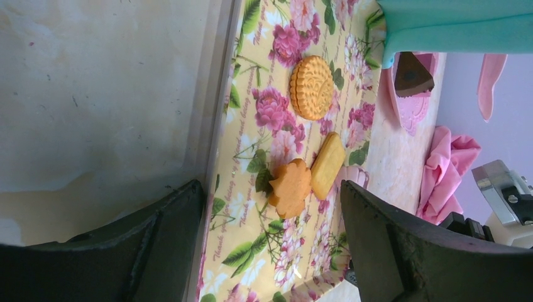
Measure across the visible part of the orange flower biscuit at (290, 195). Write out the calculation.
Physical size ≈ 4.1 cm
Opposite edges: (290, 162), (290, 218)
Apparent size = 218 − 162 = 56 px
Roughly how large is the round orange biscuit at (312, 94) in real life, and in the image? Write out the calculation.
Physical size ≈ 4.7 cm
Opposite edges: (312, 55), (312, 120)
Apparent size = 120 − 55 = 65 px
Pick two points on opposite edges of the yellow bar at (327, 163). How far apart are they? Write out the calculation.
Physical size ≈ 5.7 cm
Opposite edges: (314, 192), (340, 137)
Apparent size = √((340 − 314)² + (192 − 137)²) = 61 px
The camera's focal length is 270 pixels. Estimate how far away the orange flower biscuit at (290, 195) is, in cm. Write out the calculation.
Distance from the camera = focal length × physical size ÷ apparent size = 270 × 4.1 ÷ 56 = 19.8 cm
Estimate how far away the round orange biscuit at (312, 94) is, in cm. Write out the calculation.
Distance from the camera = focal length × physical size ÷ apparent size = 270 × 4.7 ÷ 65 = 19.5 cm
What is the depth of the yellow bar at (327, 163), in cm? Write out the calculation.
Distance from the camera = focal length × physical size ÷ apparent size = 270 × 5.7 ÷ 61 = 25.2 cm
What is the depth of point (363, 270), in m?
0.110
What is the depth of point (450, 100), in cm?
74.8
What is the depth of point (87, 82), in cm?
10.6
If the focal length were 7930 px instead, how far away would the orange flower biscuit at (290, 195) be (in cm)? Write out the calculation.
Distance from the camera = focal length × physical size ÷ apparent size = 7930 × 4.1 ÷ 56 = 580.6 cm
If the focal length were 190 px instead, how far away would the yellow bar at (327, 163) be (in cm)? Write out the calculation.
Distance from the camera = focal length × physical size ÷ apparent size = 190 × 5.7 ÷ 61 = 17.8 cm
